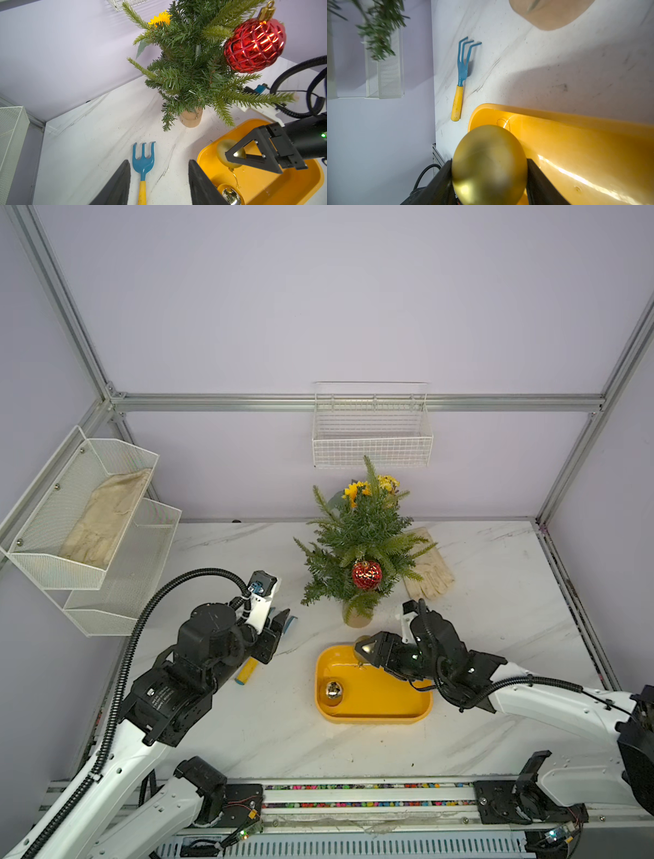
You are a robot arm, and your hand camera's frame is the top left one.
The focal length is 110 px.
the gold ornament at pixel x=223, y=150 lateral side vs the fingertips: Right.
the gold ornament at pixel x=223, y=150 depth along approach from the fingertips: 11.9 centimetres.
